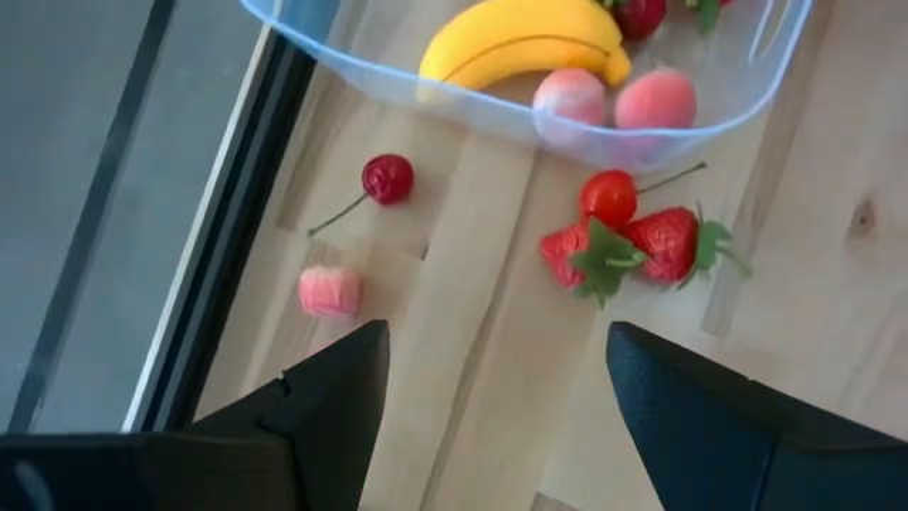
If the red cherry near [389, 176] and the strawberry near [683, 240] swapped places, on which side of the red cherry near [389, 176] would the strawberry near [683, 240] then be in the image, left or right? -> Left.
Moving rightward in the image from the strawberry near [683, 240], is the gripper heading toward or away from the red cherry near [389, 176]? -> Away from.
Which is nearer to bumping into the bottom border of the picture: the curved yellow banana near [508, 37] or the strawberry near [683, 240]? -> The strawberry.
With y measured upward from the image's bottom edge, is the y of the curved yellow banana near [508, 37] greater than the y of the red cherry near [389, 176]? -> Yes.
